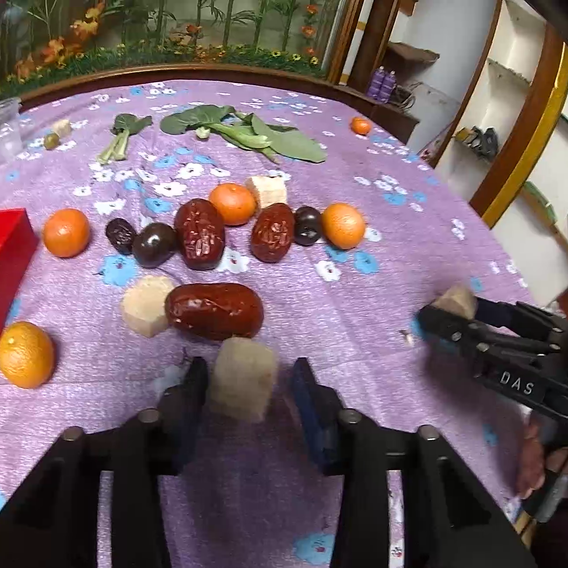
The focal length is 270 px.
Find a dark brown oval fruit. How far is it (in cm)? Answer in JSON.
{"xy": [218, 312], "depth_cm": 11.6}
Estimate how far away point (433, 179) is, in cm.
36.2
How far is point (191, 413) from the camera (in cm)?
8.4
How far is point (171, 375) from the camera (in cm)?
12.3
